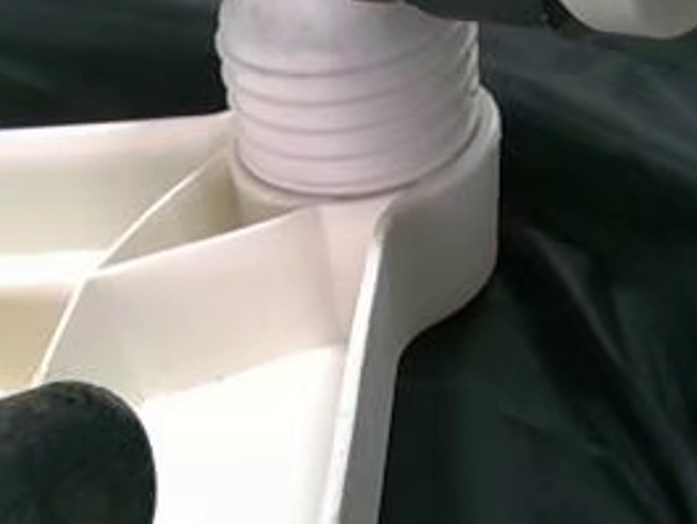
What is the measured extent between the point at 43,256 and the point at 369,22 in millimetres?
90

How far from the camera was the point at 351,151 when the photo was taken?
0.192 meters

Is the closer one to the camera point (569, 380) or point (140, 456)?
point (140, 456)

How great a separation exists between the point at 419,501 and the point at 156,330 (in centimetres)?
5.7

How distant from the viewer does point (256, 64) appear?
0.627 ft

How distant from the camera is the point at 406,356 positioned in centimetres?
21.5

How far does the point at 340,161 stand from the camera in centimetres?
19.3

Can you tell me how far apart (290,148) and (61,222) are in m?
0.059

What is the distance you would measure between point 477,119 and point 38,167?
8.9 cm

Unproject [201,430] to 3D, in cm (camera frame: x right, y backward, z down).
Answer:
(-2.6, -19.0, 3.0)

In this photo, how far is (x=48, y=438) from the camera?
0.270 feet

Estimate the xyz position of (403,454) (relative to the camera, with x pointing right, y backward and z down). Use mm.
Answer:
(11, -196, 36)

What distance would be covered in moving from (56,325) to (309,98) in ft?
0.205

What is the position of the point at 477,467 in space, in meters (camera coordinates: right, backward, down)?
(0.024, -0.191, 0.037)

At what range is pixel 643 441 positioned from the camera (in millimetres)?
193

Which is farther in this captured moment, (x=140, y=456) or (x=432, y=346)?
(x=432, y=346)

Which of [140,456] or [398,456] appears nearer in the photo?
[140,456]

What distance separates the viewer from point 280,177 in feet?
0.651

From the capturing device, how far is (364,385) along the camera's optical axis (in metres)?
0.173

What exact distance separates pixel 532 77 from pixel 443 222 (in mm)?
92

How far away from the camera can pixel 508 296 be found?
224mm
